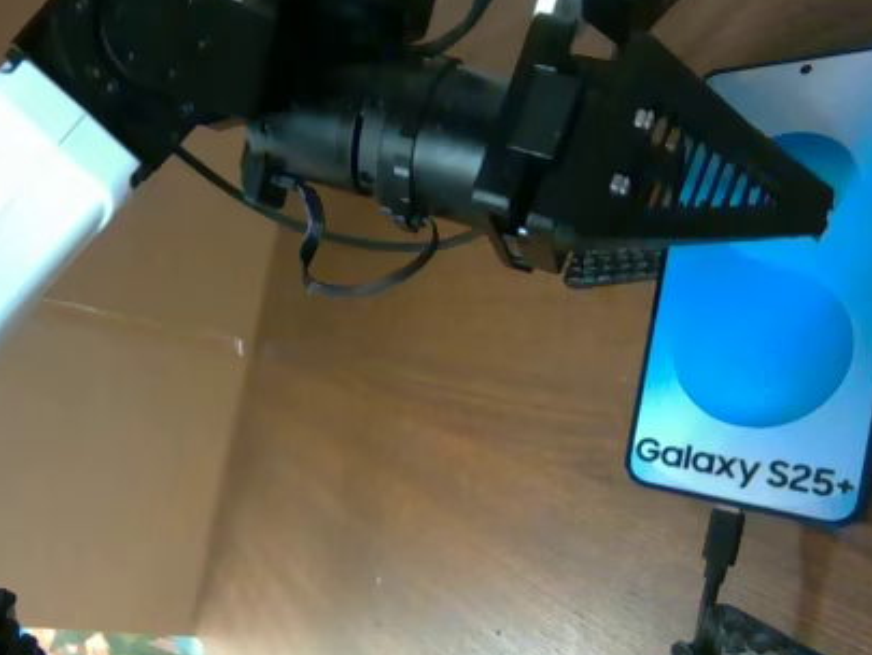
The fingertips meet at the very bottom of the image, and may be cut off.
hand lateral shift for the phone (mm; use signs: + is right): +147
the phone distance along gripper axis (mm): 165
